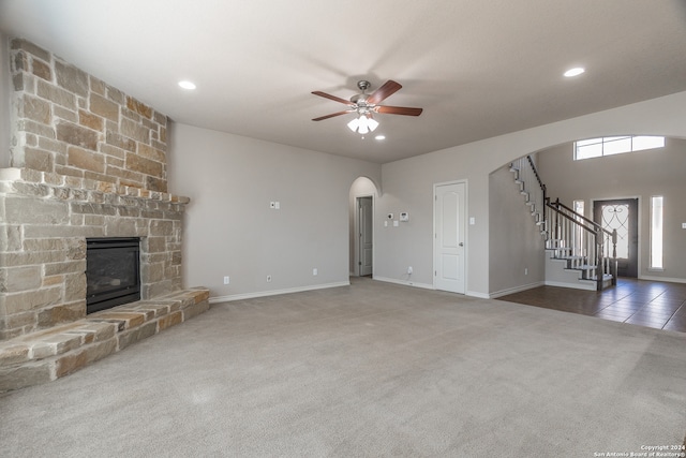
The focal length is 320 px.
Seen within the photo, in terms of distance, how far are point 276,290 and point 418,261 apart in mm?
2990

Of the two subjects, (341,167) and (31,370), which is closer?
(31,370)

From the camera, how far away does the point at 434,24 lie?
246 cm

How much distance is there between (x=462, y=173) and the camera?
19.5ft

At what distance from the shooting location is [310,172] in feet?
20.7

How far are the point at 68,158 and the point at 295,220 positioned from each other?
11.4ft

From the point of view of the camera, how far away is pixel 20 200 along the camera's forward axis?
2.72 m

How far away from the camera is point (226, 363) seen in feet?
9.34

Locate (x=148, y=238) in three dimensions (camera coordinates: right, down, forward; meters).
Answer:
(-2.49, 0.12, 4.10)

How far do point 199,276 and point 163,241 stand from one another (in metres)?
0.86

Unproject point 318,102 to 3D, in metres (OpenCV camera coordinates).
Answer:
(-0.30, -1.56, 3.94)

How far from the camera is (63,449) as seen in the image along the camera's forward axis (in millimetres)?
1735

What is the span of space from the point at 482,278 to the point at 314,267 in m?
3.12

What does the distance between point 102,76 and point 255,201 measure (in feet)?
8.77

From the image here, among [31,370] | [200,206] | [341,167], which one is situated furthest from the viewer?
[341,167]

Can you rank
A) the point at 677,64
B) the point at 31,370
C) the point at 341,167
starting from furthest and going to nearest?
the point at 341,167
the point at 677,64
the point at 31,370

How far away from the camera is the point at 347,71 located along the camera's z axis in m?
3.18

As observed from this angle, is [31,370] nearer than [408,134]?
Yes

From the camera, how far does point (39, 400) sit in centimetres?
223

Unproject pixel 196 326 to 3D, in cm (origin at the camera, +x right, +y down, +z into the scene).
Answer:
(-177, 118, 388)

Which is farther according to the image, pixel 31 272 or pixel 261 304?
pixel 261 304

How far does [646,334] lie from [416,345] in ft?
8.89

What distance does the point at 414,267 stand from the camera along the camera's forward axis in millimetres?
6820
